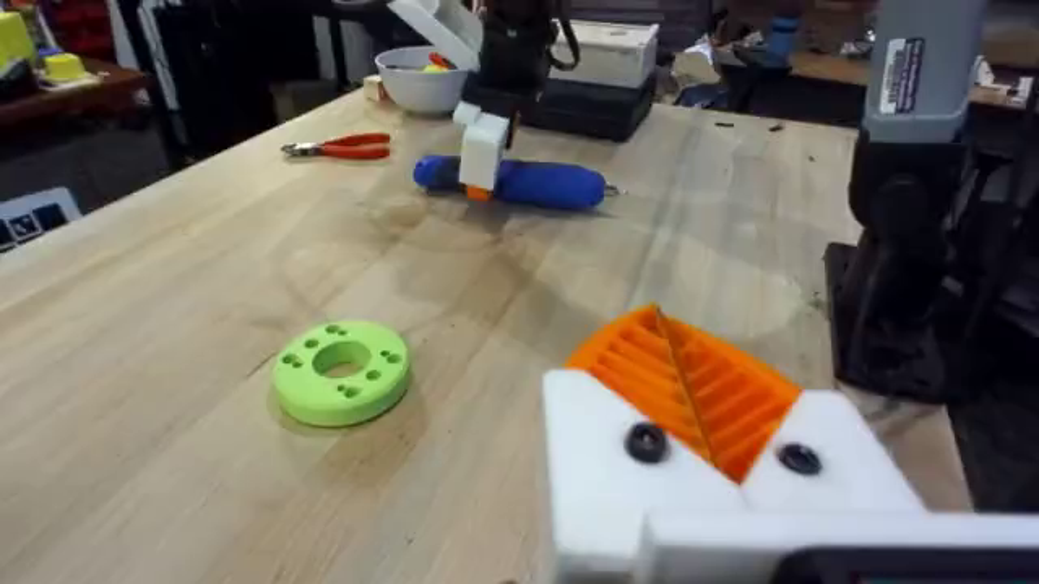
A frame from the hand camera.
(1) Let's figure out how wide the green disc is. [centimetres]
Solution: 8.6
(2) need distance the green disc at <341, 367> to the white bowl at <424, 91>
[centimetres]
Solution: 52.5
